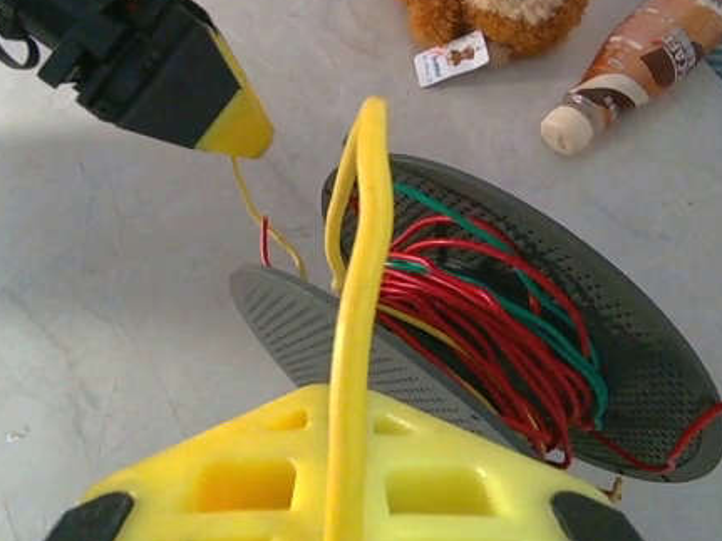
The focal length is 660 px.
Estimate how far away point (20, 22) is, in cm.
29.9
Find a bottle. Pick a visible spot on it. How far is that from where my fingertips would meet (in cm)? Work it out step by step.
Where the fingertips would meet: at (342, 426), depth ≈ 9.3 cm
Bottle: at (687, 17), depth ≈ 45.2 cm
Forward = object depth - fingertip depth = 45.2 - 9.3 = 35.9 cm
Right of the fingertips ≈ 24.4 cm
Down from the fingertips ≈ -14.6 cm
Distance = sqrt(forward^2 + right^2 + down^2) = sqrt(35.9^2 + 24.4^2 + (-14.6)^2) = 45.8 cm
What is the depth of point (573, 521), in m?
0.059
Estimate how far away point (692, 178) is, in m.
0.452
